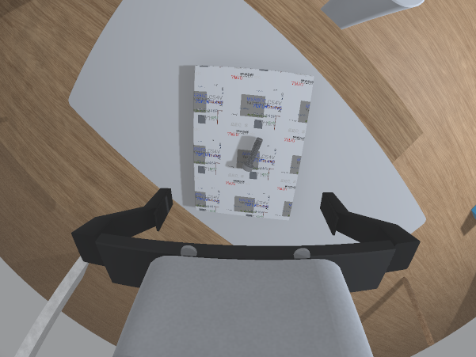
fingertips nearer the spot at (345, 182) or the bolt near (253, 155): The bolt near (253, 155)
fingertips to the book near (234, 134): 24 centimeters
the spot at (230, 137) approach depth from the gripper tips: 23 centimeters
